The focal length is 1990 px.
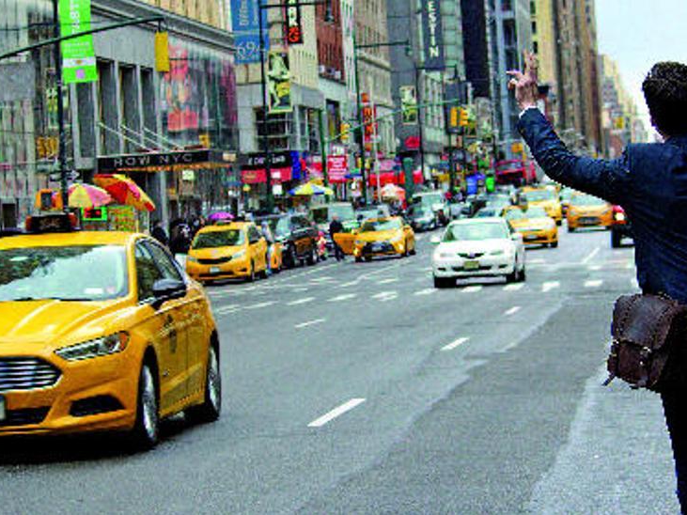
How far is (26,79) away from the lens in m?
53.4

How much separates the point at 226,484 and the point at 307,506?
1.13 metres

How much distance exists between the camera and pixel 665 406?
6661 mm

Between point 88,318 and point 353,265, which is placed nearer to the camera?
point 88,318

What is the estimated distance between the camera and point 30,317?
12804mm

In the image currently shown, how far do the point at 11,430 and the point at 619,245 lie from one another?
49.2 m

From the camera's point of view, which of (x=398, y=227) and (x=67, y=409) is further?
(x=398, y=227)

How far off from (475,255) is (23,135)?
94.0ft

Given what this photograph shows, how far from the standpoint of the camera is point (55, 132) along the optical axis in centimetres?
6825

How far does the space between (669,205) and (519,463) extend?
17.2ft

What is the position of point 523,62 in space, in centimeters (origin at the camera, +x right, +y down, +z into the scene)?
(67, -73, 739)

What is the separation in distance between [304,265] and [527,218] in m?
8.70

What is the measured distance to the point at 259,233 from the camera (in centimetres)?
5862

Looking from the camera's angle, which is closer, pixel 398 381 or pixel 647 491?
pixel 647 491

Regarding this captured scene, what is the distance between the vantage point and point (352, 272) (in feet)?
185

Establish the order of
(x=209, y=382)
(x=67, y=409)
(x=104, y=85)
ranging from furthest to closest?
(x=104, y=85)
(x=209, y=382)
(x=67, y=409)

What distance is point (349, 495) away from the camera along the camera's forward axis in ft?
34.4

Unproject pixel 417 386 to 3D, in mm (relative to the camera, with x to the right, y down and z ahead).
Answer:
(650, 1132, 17382)

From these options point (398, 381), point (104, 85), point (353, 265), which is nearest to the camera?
point (398, 381)

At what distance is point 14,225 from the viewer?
63.2 m

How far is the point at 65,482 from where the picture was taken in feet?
38.2

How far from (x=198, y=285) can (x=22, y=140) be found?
167 feet

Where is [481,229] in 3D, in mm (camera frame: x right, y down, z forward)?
(2930, -588, 42079)
